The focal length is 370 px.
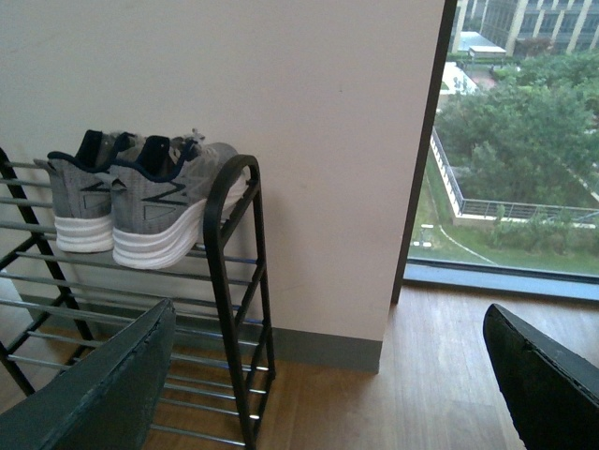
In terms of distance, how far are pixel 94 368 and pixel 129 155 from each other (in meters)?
0.38

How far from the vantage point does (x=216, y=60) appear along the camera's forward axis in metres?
0.53

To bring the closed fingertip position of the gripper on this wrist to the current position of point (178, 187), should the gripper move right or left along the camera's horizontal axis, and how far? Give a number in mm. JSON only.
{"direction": "left", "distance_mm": 137}

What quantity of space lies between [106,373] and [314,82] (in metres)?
0.52

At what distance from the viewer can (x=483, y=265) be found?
114.9 centimetres

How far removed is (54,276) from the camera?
0.80 metres

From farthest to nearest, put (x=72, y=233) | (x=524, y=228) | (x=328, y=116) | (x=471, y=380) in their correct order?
(x=524, y=228) > (x=471, y=380) > (x=328, y=116) > (x=72, y=233)

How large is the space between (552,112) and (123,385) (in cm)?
105.2

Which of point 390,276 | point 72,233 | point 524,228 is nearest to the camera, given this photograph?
point 72,233

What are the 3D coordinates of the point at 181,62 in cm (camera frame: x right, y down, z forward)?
(-17.2, -24.3, 53.9)

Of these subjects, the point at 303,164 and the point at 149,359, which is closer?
the point at 149,359

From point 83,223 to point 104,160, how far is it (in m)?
0.08

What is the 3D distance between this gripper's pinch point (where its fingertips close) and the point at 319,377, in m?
0.84

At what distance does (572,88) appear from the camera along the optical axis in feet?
2.72

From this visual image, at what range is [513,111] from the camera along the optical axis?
0.88m

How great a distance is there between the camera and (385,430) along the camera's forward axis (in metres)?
0.77

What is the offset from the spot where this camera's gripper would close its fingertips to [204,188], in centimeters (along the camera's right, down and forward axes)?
(-11.5, -6.8, 31.9)

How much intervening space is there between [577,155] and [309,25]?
0.80m

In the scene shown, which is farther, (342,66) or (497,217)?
(497,217)

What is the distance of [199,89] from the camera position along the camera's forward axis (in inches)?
21.80

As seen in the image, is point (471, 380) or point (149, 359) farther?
point (471, 380)

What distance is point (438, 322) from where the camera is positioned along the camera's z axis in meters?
1.02

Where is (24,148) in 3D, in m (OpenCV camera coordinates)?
(-0.487, -0.143, 0.654)

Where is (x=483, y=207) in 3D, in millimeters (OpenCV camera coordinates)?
(516, -61, 1041)

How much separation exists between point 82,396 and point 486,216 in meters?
1.15

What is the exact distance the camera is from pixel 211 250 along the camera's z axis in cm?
39.5

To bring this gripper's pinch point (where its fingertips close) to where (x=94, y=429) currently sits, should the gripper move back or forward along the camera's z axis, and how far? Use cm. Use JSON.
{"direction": "back", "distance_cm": 3.4}
